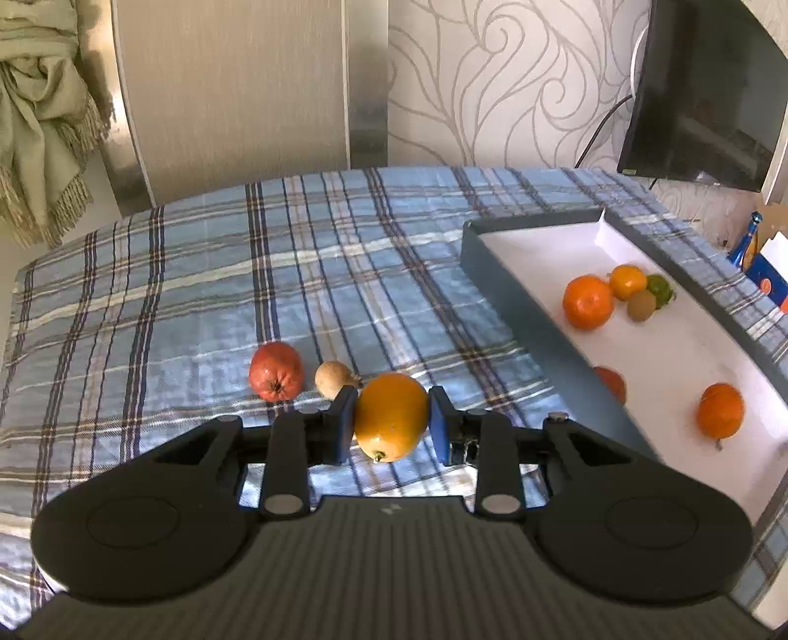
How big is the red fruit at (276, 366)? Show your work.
Actual span ≈ 3.5 cm
Endpoints: (276, 341), (276, 401)
Span in pixels = 401 - 341 = 60 px
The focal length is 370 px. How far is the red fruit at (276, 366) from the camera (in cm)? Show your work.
Depth = focal length · actual span / span in pixels = 370 · 3.5 / 60 = 21.6 cm
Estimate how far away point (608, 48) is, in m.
0.463
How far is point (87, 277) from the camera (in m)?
0.280
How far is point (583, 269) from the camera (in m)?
0.302
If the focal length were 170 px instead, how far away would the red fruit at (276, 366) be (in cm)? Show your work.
Depth = focal length · actual span / span in pixels = 170 · 3.5 / 60 = 9.9 cm
